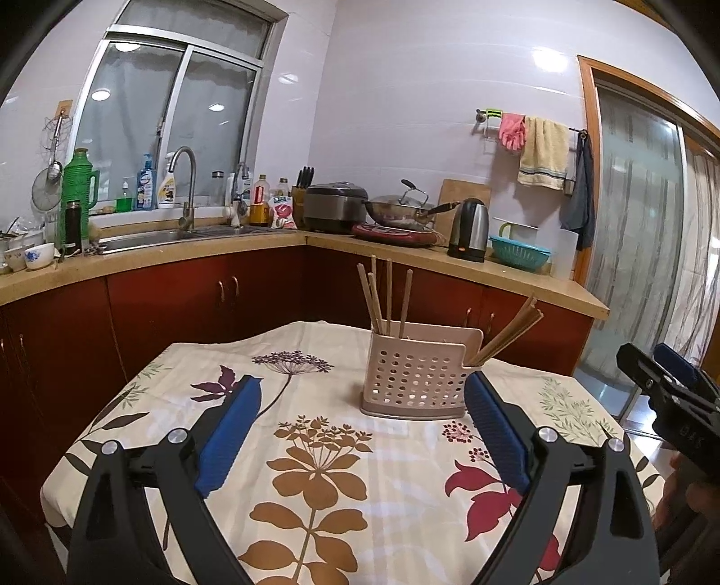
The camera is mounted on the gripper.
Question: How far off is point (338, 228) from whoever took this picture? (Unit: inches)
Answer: 47.0 in

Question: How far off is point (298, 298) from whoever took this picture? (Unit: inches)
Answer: 45.6 in

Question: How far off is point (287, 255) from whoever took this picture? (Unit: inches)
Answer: 40.7 in

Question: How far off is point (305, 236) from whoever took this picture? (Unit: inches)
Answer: 42.6 in

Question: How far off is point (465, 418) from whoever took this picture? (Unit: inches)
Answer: 16.9 in

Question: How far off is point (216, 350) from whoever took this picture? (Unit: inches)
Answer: 21.2 in

